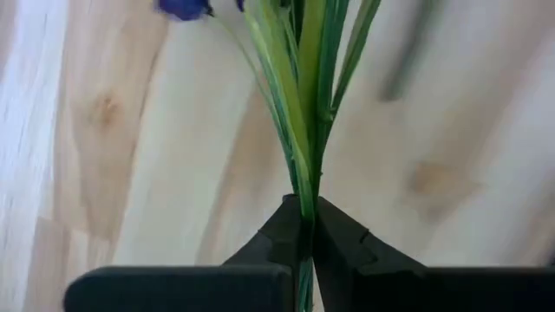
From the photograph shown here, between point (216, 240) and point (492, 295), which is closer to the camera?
point (492, 295)

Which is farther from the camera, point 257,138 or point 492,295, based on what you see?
point 257,138

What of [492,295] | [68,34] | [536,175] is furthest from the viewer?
[536,175]

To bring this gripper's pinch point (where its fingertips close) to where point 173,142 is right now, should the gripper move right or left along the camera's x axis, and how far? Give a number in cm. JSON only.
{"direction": "left", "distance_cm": 6.4}

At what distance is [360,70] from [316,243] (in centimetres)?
8.6

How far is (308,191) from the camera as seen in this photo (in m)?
0.096

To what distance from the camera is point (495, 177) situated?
0.489 feet

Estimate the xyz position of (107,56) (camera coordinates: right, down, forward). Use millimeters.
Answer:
(-80, -47, 128)

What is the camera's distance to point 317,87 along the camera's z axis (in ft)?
0.297

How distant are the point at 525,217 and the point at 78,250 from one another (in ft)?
0.826

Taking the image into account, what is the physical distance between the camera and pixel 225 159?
143 millimetres

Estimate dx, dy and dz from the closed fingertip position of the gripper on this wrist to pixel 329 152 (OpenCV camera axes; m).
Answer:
(0.015, -0.022, 0.034)

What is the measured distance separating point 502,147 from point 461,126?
26 millimetres

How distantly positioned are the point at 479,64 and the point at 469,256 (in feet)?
0.354

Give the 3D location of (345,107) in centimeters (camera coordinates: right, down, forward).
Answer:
(3.2, -2.5, 13.7)

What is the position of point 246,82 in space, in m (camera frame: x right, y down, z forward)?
(-0.016, -0.036, 0.133)

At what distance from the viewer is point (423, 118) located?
140 millimetres

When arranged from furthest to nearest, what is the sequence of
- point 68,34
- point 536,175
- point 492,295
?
point 536,175 → point 68,34 → point 492,295

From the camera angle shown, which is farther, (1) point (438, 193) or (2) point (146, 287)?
(1) point (438, 193)

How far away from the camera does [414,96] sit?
13.7cm

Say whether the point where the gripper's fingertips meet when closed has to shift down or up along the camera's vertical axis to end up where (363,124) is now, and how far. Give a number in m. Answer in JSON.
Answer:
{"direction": "up", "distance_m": 0.036}

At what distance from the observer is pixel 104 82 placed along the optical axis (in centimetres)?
13.2

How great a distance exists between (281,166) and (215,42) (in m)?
0.067

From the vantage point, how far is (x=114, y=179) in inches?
5.71

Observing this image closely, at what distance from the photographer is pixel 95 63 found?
0.129m

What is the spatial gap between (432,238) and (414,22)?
11.5 cm

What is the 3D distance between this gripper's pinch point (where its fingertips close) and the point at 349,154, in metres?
0.048
